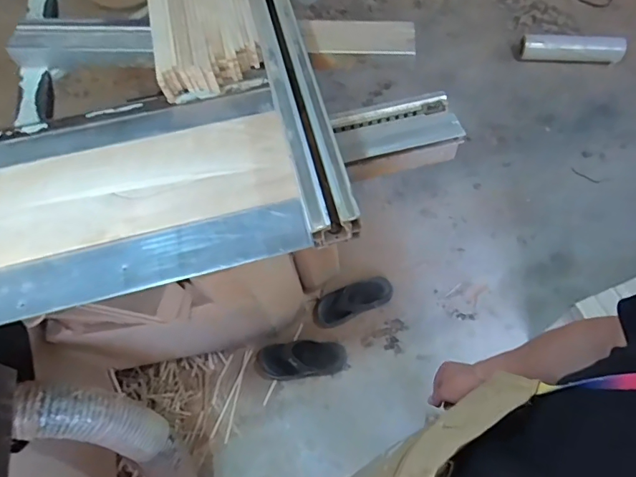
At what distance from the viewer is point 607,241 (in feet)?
5.721

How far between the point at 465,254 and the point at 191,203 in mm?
1213

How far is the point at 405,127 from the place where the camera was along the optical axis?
2.922 feet

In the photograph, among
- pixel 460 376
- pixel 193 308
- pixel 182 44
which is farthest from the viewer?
pixel 193 308

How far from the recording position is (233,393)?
59.81 inches

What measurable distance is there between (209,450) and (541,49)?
2337mm

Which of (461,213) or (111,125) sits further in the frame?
(461,213)

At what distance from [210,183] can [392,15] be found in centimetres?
232.2

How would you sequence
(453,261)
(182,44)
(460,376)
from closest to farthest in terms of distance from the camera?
(460,376) < (182,44) < (453,261)

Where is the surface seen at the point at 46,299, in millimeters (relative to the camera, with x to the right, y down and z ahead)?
(-400, 90, 700)

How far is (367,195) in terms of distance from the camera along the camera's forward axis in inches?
70.88

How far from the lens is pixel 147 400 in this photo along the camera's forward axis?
55.69 inches

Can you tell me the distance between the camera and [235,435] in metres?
1.421

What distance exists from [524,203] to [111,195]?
63.11 inches

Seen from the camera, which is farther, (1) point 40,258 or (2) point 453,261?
(2) point 453,261

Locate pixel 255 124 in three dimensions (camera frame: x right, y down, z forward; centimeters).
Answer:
(-11.5, -21.3, 84.8)

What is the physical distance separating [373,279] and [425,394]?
0.428m

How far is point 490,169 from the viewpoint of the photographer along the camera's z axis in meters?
1.877

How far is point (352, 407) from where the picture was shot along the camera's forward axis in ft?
4.669

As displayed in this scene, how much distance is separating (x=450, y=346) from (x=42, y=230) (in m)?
1.227

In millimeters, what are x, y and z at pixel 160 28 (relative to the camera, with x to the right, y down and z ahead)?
(-309, -415, 911)

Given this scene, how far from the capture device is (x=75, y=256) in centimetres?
74.2
